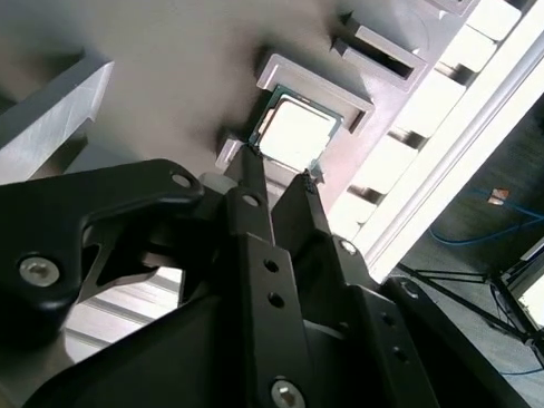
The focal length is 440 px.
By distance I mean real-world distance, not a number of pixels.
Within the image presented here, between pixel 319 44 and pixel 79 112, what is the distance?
0.387ft

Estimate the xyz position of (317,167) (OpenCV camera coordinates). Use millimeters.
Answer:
(24, -20, 246)

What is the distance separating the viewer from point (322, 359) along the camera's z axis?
3.30 inches

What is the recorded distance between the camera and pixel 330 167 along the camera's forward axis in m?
0.248

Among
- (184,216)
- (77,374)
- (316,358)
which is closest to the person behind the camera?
(77,374)

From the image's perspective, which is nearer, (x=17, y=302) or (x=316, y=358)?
(x=17, y=302)

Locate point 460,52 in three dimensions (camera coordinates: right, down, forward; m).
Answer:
(0.094, -0.075, 0.226)

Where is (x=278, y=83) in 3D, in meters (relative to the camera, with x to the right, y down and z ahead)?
(0.003, -0.058, 0.213)

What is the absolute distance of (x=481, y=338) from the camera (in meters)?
1.548

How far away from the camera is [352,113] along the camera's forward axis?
0.729ft

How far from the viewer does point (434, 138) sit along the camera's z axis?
249 millimetres

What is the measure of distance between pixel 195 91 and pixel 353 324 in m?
0.163

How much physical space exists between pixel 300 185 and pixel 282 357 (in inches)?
3.61

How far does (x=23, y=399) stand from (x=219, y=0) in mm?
188

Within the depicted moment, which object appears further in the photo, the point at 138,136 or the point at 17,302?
the point at 138,136

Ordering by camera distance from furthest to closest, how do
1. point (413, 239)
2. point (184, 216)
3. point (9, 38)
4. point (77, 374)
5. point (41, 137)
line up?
1. point (413, 239)
2. point (9, 38)
3. point (41, 137)
4. point (184, 216)
5. point (77, 374)

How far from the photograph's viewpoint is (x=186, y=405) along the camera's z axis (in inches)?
2.46

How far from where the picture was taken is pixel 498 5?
8.48 inches

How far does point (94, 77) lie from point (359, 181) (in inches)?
6.04

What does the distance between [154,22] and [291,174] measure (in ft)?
0.333

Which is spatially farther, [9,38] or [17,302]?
[9,38]

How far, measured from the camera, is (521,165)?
1.224m

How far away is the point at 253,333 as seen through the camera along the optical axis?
7.2 centimetres
